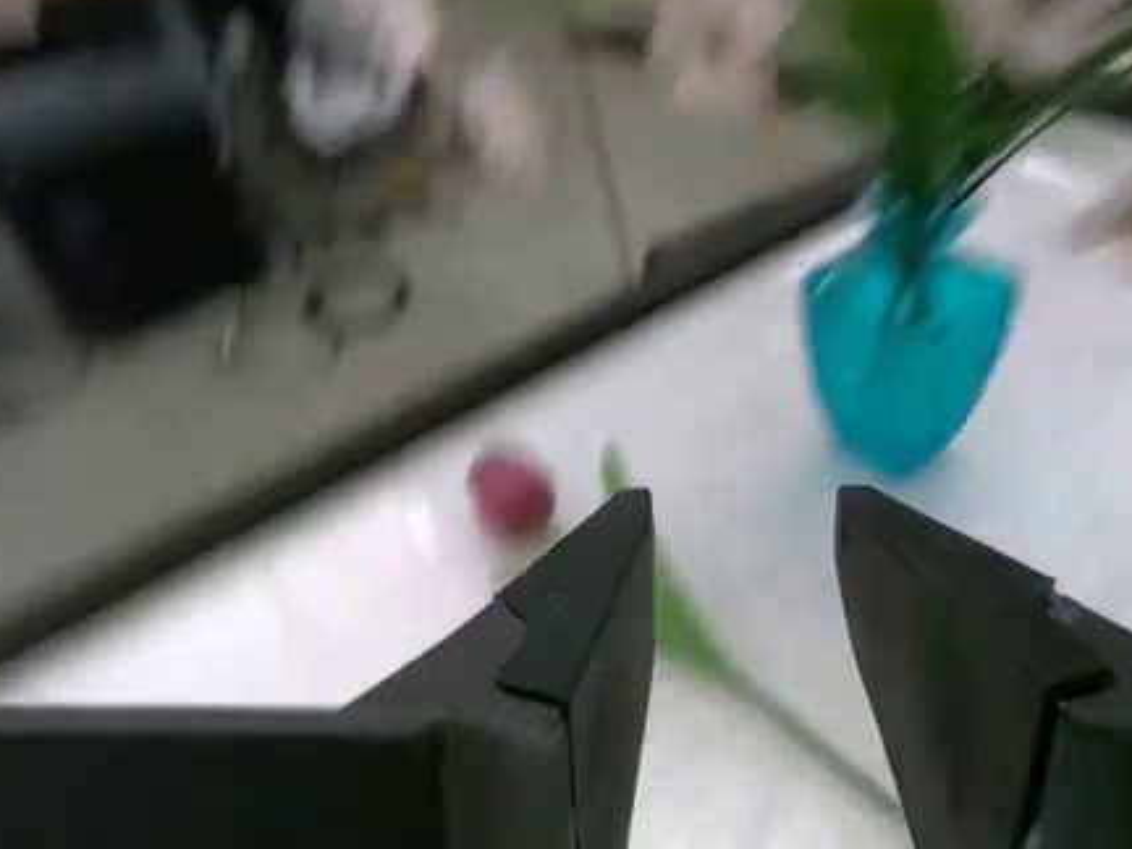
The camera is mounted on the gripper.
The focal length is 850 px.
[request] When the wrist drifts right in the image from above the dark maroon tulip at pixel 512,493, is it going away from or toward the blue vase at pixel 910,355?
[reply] Toward.
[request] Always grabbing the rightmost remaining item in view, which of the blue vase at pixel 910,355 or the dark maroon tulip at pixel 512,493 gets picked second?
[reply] The dark maroon tulip.
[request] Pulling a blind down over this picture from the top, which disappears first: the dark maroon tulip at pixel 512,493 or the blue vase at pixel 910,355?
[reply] The blue vase.
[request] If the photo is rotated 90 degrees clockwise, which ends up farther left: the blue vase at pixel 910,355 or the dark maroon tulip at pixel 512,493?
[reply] The dark maroon tulip.
